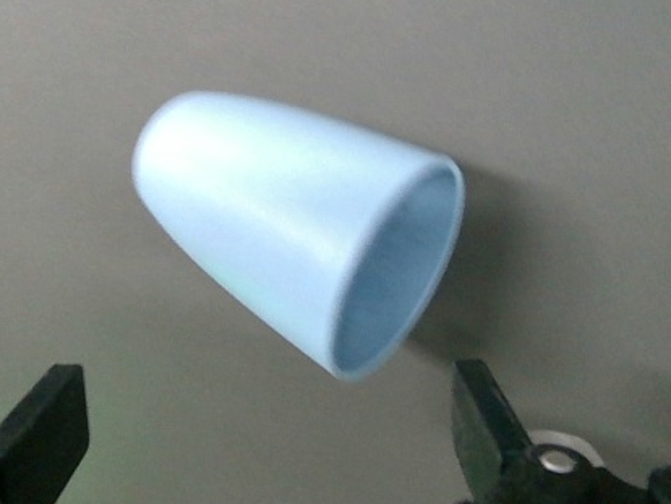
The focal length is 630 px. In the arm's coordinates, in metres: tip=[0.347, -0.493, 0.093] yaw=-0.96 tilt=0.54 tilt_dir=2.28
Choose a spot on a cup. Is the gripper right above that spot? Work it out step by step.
Cup: pixel (323, 219)
Where the gripper would land: (331, 356)
Error right in the picture ≈ -0.002 m
Error up in the picture ≈ 0.042 m
Picture right, in the arm's axes = (cos(yaw), sin(yaw)) = (cos(-0.96), sin(-0.96)) = (0.574, -0.819)
Picture up, in the arm's axes = (-sin(yaw), cos(yaw)) = (0.819, 0.574)
Move = error right * picture right + error up * picture up = -0.002 * (0.574, -0.819) + 0.042 * (0.819, 0.574) = (0.033, 0.026) m
Goal = tip + move = (0.347, -0.493) + (0.033, 0.026) = (0.380, -0.467) m
Distance to move = sqrt(0.033^2 + 0.026^2) = 0.042 m
Lined up (within 0.02 m)? 0.042 >= 0.02, so no
